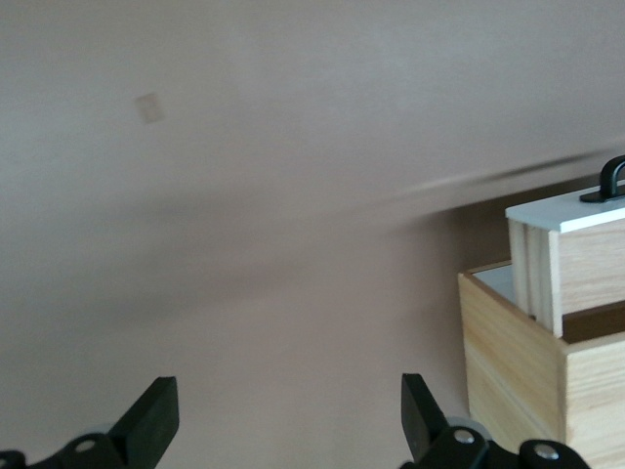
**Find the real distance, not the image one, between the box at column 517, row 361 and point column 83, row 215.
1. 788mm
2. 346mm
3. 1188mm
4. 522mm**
4. 522mm

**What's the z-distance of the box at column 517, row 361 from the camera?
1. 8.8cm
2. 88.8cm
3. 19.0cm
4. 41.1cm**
4. 41.1cm

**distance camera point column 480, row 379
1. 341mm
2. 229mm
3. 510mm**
3. 510mm

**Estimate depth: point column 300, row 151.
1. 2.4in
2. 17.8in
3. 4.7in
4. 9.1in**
2. 17.8in

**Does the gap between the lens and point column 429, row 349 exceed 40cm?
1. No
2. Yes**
2. Yes

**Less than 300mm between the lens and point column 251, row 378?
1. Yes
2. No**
2. No

